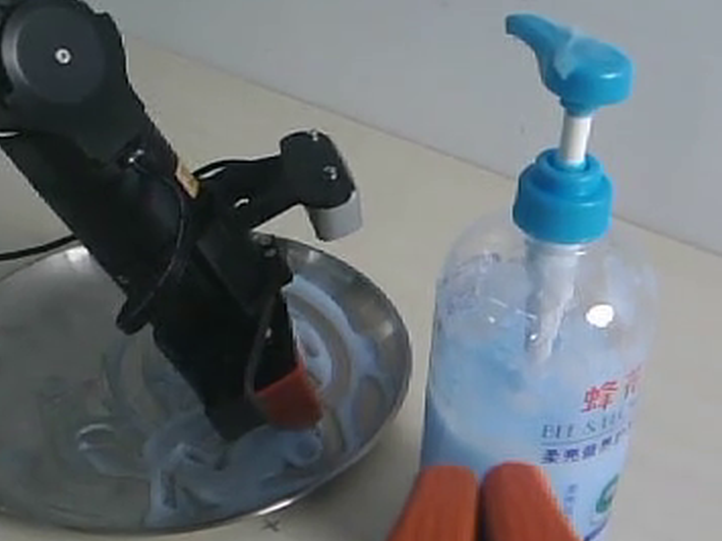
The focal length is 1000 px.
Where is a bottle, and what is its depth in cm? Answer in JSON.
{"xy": [544, 312], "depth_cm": 36.7}
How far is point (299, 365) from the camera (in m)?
0.496
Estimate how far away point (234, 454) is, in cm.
52.7
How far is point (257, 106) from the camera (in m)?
0.869
